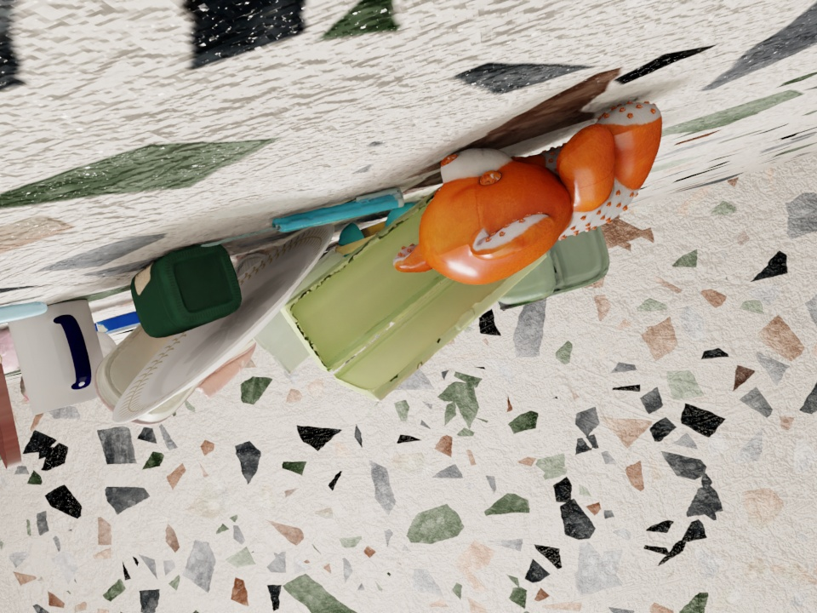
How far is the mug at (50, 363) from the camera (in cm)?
75.8
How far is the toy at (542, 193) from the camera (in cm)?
54.0
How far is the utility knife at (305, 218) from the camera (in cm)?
59.1
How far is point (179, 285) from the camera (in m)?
0.63
